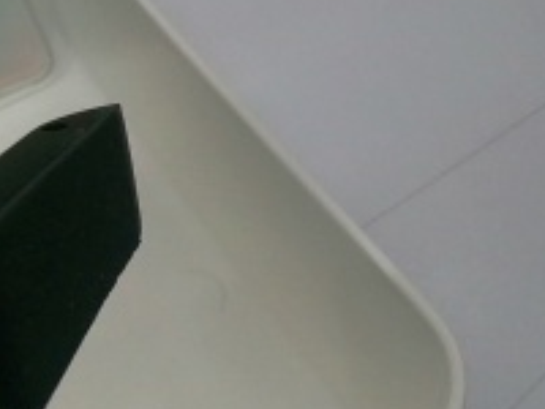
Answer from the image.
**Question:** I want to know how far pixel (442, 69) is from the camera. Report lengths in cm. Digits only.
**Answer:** 31.0

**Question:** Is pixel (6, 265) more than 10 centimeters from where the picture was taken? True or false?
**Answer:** False.

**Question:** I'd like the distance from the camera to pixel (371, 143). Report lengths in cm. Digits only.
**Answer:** 28.0

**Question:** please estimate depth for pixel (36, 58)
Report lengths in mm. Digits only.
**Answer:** 298

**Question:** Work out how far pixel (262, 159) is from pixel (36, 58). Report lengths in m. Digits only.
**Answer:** 0.182

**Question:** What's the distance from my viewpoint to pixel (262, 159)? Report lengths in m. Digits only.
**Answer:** 0.165

